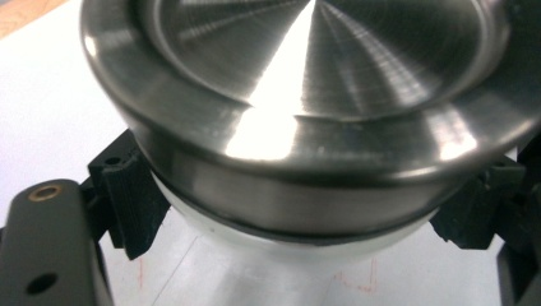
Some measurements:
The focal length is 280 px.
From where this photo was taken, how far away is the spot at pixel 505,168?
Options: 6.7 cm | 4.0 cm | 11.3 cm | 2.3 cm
6.7 cm
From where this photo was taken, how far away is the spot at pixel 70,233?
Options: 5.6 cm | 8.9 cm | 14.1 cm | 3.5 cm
5.6 cm
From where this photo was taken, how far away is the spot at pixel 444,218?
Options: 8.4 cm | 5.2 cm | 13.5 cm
8.4 cm
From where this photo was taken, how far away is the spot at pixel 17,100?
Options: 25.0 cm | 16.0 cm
25.0 cm
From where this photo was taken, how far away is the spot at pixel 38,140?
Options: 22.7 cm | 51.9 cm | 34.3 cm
22.7 cm
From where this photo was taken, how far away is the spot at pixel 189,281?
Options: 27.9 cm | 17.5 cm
17.5 cm
